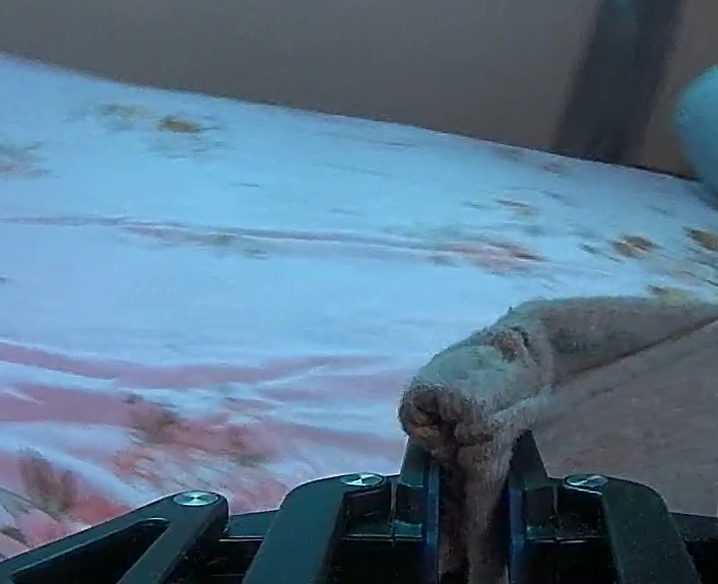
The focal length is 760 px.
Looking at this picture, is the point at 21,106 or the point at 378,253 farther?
the point at 21,106

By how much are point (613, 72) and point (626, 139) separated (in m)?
0.175

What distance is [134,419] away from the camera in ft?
1.179

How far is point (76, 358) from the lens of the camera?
1.288ft

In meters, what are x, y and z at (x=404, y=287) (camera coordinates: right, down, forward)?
(0.034, -0.003, 0.575)

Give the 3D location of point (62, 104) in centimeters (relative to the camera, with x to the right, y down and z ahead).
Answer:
(-36.7, -22.2, 86.0)

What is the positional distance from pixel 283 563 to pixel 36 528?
239mm

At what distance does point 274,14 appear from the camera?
1.511 metres

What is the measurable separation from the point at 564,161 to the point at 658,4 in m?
0.885

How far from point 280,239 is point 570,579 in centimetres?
53.3

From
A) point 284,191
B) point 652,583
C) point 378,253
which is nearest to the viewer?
point 652,583

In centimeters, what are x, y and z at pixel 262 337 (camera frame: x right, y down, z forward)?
(-5.9, 2.8, 46.2)

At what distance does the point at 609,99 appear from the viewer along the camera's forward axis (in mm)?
1805

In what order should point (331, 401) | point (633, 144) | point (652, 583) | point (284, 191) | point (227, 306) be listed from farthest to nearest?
point (633, 144) > point (284, 191) > point (227, 306) > point (331, 401) > point (652, 583)

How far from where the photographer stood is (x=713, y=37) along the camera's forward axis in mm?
1877

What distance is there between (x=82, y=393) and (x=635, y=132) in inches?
67.81

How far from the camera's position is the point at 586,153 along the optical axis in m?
1.848

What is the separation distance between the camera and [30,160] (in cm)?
66.0

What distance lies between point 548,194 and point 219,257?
0.524m

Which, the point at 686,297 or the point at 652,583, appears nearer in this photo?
the point at 652,583

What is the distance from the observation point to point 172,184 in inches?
27.16

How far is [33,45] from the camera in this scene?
4.479 feet

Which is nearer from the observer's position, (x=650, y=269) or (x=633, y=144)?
(x=650, y=269)
